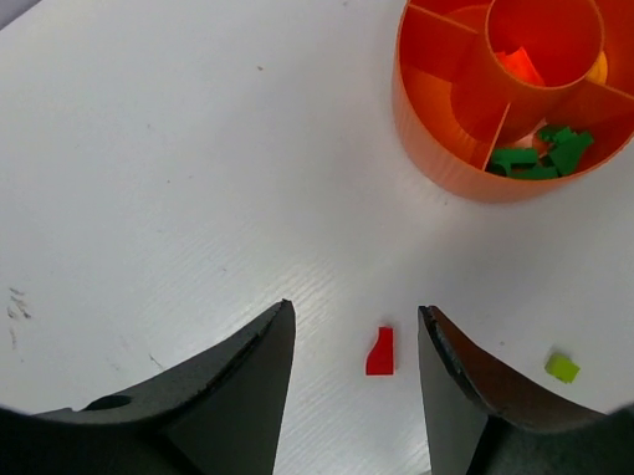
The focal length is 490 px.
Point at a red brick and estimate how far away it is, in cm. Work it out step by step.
Pixel: (379, 351)
Edge pixels: (380, 326), (380, 376)
Size in the image = 376 - 326 = 50 px
True size ≈ 3.4 cm
Depth = focal length * true size / size in the image = 490 * 3.4 / 50 = 33.3 cm
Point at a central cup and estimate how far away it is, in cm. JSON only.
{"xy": [543, 27], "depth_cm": 28.5}
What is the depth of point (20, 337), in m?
0.344
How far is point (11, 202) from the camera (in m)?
0.351
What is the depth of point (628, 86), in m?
0.294
